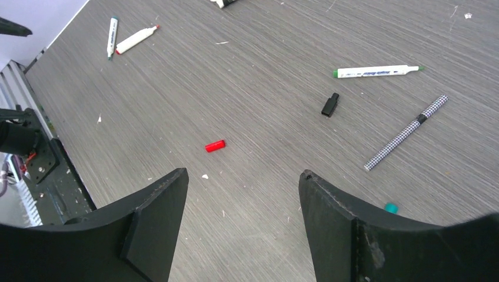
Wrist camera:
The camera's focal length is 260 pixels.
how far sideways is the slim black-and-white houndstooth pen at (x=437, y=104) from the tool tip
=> 23.6 centimeters right.
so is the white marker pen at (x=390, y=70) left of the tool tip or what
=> Nope.
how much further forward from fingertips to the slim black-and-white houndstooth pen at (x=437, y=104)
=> Roughly 15.1 centimeters.
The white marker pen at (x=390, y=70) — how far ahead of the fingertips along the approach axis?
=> Roughly 20.9 centimeters.
